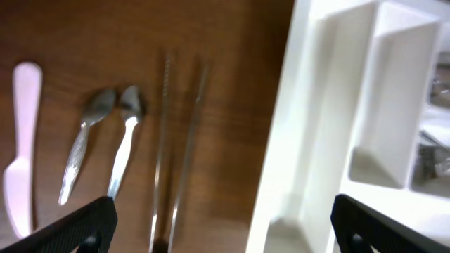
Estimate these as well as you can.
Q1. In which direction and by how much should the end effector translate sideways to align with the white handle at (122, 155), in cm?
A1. 11.1 centimetres to the left.

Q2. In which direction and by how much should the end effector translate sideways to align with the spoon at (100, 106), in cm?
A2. 12.8 centimetres to the left.

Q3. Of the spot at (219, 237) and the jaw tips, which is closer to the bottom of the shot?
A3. The spot at (219, 237) is closer to the bottom edge than the jaw tips.

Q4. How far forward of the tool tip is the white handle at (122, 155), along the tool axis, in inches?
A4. The white handle at (122, 155) is 5.4 inches ahead.

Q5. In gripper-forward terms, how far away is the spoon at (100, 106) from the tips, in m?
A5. 0.148 metres in the pointing direction.

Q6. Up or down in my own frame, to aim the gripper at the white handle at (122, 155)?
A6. Go down.

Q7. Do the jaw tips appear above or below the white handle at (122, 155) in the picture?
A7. The jaw tips appear below the white handle at (122, 155) in the picture.

